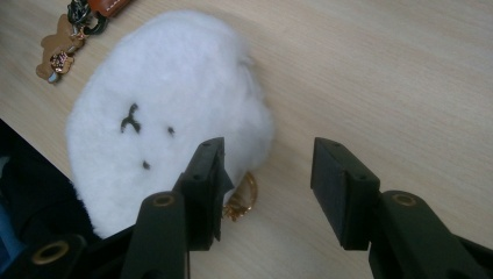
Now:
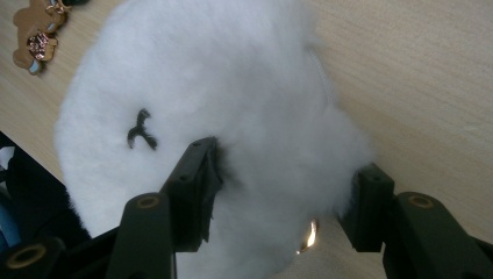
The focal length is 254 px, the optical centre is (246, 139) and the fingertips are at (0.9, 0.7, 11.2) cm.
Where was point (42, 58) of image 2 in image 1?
[60, 71]
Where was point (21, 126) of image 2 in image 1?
[32, 124]
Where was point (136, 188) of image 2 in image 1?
[123, 162]
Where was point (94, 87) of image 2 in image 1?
[101, 88]
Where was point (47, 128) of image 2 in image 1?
[55, 126]
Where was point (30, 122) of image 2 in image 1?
[40, 121]
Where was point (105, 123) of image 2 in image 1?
[105, 114]
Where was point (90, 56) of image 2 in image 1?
[101, 67]
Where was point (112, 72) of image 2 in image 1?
[115, 77]
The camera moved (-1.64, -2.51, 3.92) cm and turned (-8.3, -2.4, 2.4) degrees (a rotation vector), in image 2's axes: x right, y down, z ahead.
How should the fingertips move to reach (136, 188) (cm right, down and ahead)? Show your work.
Same point in image 1: (123, 162)
Lens distortion: small
Without the rotation = (123, 162) rotated by (8.3, 2.4, -2.4) degrees = (137, 130)
Disparity in y = 130 - 188 = -58 px
Pixels from centre = 130 - 139 = -9 px
Depth = (focal length * move down - pixels from centre * move ahead) / disparity = (254 * (-2.51) - (-9) * 3.92) / (-58) = (-637.54 - (-35.28)) / (-58) = -602.26 / (-58) = 10.4 cm
Right of the camera = (x - centre x) * depth / focal length = (136 - 246) * 10.4 / 254 = -4.5 cm
Down from the camera = (y - centre y) * depth / focal length = (188 - 139) * 10.4 / 254 = 2.0 cm
From the fingertips = (right, down, depth) - fingertips = (-4.5, 2.0, 10.4) - (0.9, 0.7, 11.2) = (-5.4, 1.3, -0.8) cm
Between the fingers? no
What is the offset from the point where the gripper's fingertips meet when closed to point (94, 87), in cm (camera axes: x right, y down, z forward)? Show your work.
Same point in image 1: (101, 88)
Lens distortion: small
Without the rotation = (101, 88) rotated by (8.3, 2.4, -2.4) degrees = (107, 56)
Disparity in y = 56 - 87 = -31 px
Pixels from centre = 56 - 139 = -83 px
Depth = (focal length * move down - pixels from centre * move ahead) / disparity = (254 * (-2.51) - (-83) * 3.92) / (-31) = (-637.54 - (-325.36)) / (-31) = -312.18 / (-31) = 10.1 cm
Right of the camera = (x - centre x) * depth / focal length = (94 - 246) * 10.1 / 254 = -6.0 cm
Down from the camera = (y - centre y) * depth / focal length = (87 - 139) * 10.1 / 254 = -2.1 cm
From the fingertips = (right, down, depth) - fingertips = (-6.0, -2.1, 10.1) - (0.9, 0.7, 11.2) = (-6.9, -2.8, -1.1) cm
Between the fingers? no
